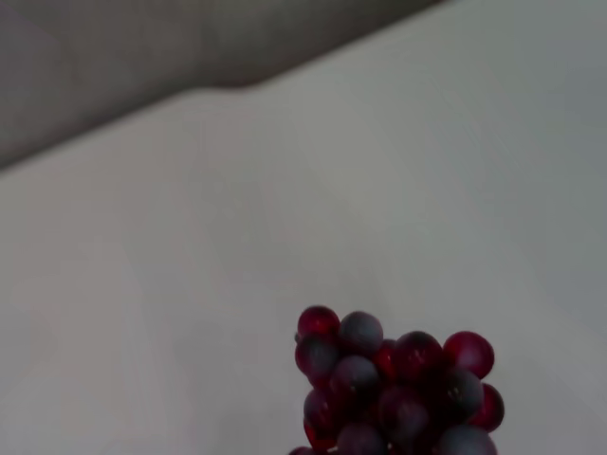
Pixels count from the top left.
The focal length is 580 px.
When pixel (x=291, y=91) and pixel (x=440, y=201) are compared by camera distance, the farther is pixel (x=291, y=91).
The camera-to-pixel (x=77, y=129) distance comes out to four hundred fifty-nine millimetres.
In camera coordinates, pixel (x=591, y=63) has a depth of four hundred eighteen millimetres.
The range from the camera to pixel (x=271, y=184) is four hundred eleven millimetres.
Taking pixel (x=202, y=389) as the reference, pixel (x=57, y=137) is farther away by one hundred fifteen millimetres.
